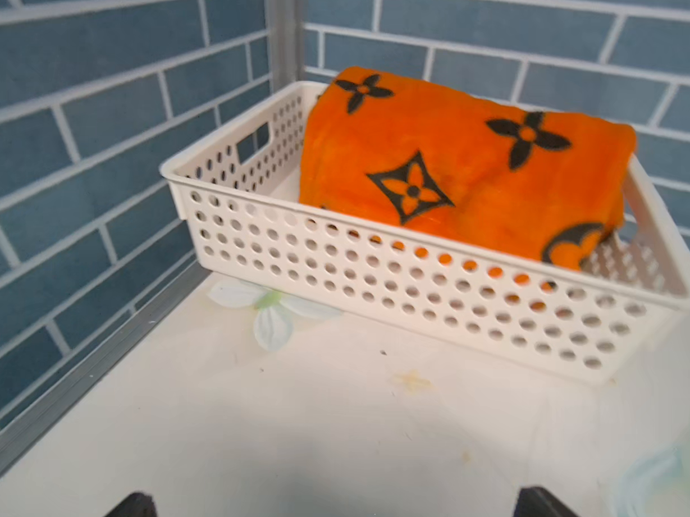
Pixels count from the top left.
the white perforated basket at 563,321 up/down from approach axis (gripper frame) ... down 39 mm
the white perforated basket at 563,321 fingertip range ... 189 mm
